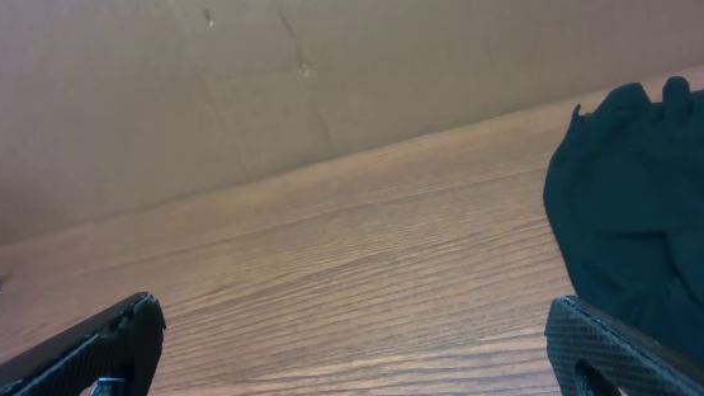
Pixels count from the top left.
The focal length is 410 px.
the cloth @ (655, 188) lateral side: Right.
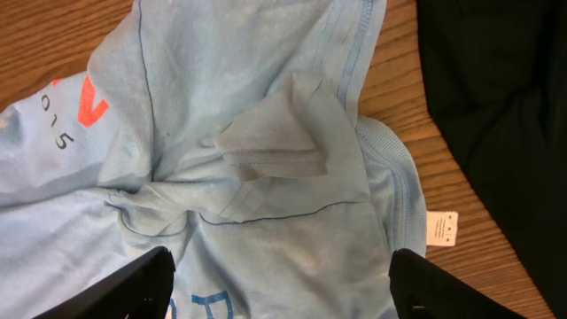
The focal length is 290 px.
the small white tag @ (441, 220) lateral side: Right.
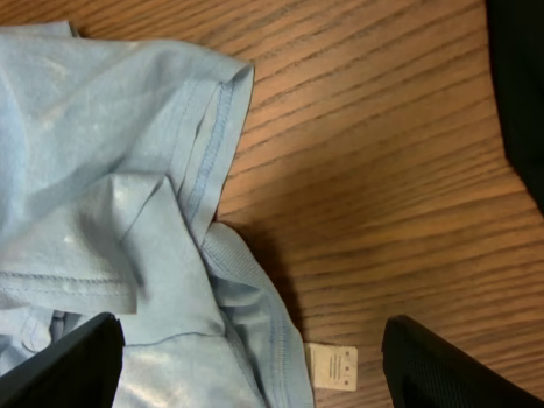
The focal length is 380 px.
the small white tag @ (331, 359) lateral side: Right.
